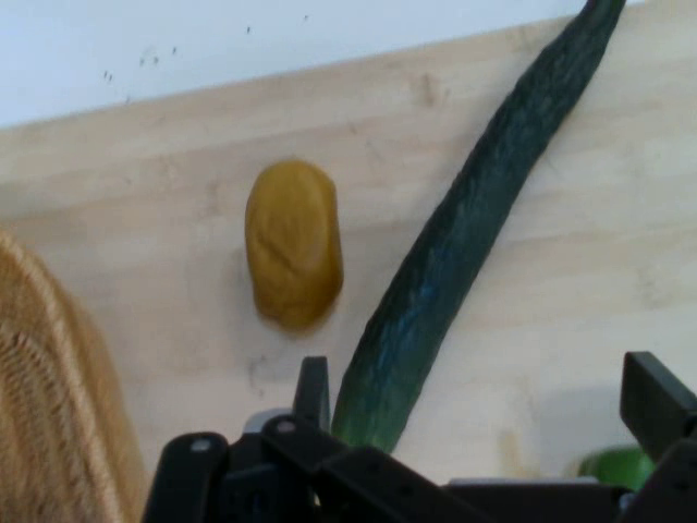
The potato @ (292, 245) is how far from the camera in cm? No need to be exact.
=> 34 centimetres
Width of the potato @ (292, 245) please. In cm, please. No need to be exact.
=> 5 centimetres
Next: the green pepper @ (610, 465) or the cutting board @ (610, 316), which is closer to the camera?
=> The green pepper
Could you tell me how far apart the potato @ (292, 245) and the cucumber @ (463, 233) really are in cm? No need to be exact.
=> 9 centimetres
